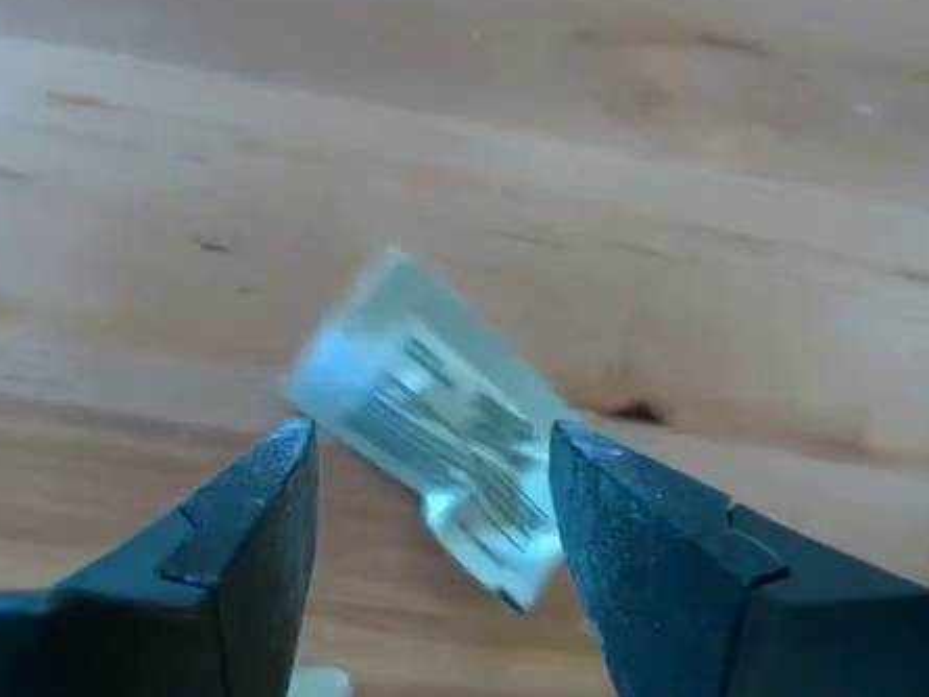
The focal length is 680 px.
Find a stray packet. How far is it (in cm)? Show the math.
Location: (412, 382)
Edge pixels: (406, 483), (523, 363)
Span in pixels = √((523 - 406)² + (483 - 363)²) = 168 px
Physical span ≈ 3.0 cm
Distance from the camera = focal length · physical span / span in pixels = 680 · 3.0 / 168 = 12.1 cm
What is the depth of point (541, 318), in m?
0.120
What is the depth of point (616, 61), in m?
0.110
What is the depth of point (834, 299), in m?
0.121
